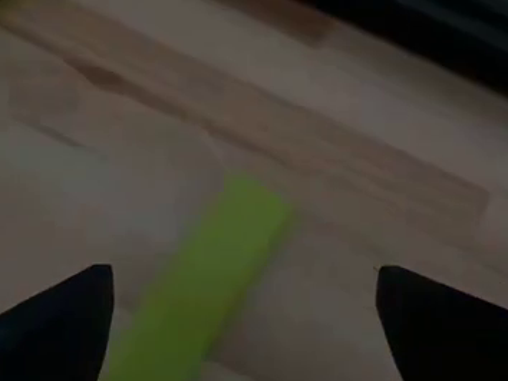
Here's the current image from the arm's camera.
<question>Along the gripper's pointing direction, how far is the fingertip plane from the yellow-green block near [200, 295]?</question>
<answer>0.9 in</answer>
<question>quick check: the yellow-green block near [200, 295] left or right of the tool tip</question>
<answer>Left</answer>
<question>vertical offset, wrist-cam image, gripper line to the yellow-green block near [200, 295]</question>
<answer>0.7 in down</answer>
